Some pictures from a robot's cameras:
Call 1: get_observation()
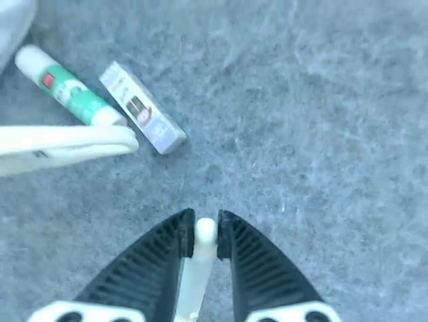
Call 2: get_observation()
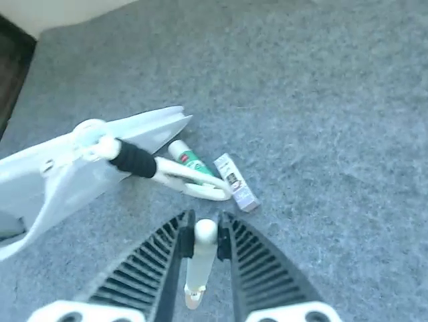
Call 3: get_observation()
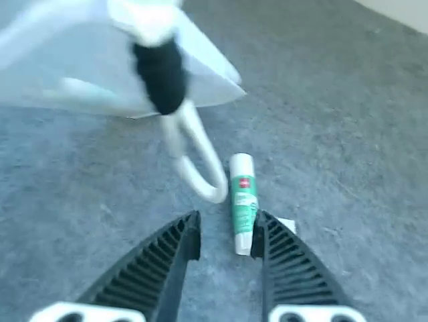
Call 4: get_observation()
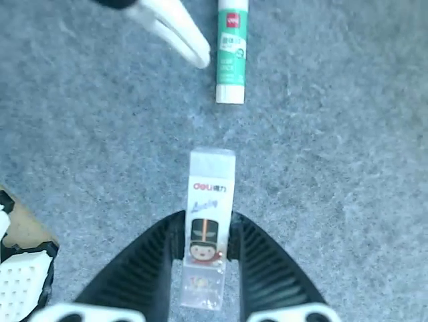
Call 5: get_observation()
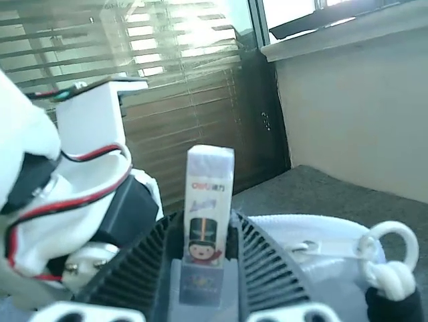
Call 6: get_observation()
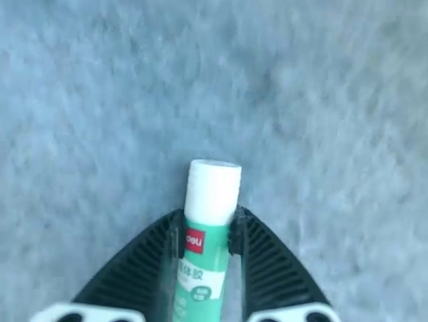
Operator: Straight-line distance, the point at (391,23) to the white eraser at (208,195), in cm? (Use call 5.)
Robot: approximately 38.3 cm
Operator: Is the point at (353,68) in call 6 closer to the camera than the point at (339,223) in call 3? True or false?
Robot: true
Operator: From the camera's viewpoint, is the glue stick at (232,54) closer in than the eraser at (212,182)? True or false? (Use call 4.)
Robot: false
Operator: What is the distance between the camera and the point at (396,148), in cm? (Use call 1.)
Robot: approximately 15.4 cm
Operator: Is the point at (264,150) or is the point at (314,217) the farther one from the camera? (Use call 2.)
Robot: the point at (264,150)
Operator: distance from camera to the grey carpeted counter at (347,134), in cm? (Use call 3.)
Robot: approximately 28.1 cm
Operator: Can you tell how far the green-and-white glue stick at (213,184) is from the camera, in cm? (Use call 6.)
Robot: approximately 10.9 cm
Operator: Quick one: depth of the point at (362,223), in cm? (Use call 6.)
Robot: approximately 12.5 cm
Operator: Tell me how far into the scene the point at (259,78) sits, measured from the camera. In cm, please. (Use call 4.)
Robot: approximately 22.4 cm
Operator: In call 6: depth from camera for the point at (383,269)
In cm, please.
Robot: approximately 12.8 cm
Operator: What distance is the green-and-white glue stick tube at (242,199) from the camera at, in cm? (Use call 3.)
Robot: approximately 23.5 cm
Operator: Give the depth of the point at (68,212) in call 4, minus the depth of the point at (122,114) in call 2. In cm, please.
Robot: -18.6 cm
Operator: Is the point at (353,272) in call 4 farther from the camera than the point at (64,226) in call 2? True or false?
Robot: false
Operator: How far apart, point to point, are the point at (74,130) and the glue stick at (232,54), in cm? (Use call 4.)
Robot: approximately 12.9 cm
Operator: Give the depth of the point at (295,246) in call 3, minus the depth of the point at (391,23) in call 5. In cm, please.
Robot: -27.1 cm
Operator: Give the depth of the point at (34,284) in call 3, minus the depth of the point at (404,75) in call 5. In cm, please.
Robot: -18.4 cm
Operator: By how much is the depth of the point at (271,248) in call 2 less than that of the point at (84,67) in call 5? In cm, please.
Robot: 42.7 cm
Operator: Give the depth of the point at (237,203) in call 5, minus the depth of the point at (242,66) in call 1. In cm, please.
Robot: 38.9 cm
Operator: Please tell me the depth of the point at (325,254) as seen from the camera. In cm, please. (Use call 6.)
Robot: approximately 12.6 cm
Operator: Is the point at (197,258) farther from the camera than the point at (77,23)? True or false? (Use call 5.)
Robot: false
